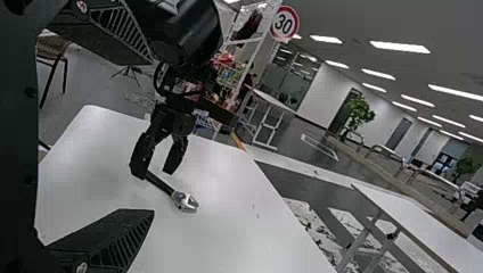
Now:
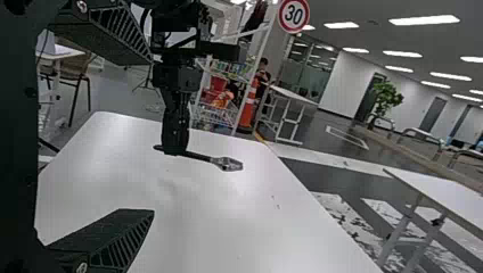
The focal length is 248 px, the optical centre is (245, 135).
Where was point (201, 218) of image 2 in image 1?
[188, 224]
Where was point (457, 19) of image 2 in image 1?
[427, 51]
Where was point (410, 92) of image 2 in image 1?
[381, 110]
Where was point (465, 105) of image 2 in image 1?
[427, 128]
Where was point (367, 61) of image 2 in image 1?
[346, 76]
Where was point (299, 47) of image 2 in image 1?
[284, 53]
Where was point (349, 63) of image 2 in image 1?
[329, 75]
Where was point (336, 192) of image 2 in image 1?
[305, 200]
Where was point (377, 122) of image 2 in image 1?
[349, 135]
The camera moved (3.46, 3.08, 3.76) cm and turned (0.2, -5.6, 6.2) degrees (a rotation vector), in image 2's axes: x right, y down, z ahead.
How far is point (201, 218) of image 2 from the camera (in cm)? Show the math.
Same point in image 1: (188, 224)
Lens distortion: small
With the camera's turn undone = (188, 224) rotated by (-0.2, 5.6, -6.2) degrees = (223, 228)
Parallax in x = 223 − 201 = 22 px
Pixels from centre = 223 − 245 = -22 px
Depth = (focal length × move right − pixels from centre × move ahead) ÷ parallax = (248 × 3.46 − (-22) × 3.76) ÷ 22 = (858.08 − (-82.72)) ÷ 22 = 940.8 ÷ 22 = 42.8 cm
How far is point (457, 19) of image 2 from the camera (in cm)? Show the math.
Same point in image 1: (427, 51)
Lens distortion: small
With the camera's turn undone = (427, 51) rotated by (-0.2, 5.6, -6.2) degrees = (456, 23)
Parallax in y = 23 − 19 = 4 px, too small to triangulate
Depth by eye ≈ 391.0 cm
